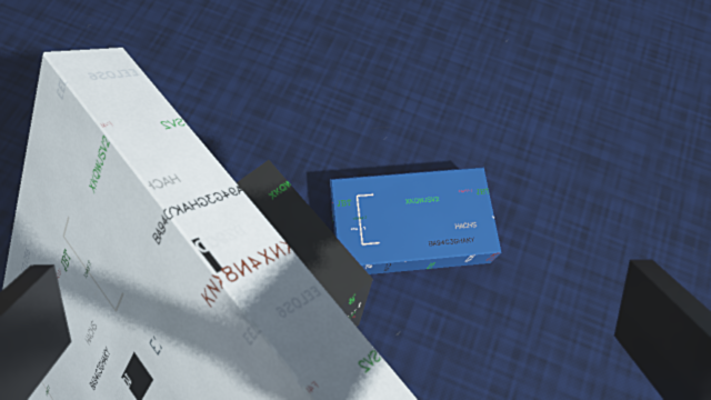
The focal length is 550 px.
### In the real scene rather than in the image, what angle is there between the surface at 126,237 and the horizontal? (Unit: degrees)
54°.

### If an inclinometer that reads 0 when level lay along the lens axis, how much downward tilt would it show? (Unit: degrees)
69°.

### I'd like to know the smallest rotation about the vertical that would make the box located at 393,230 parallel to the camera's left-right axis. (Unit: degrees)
6°.

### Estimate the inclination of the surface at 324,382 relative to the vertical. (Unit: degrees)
54°.

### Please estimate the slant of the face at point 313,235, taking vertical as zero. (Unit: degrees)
90°.

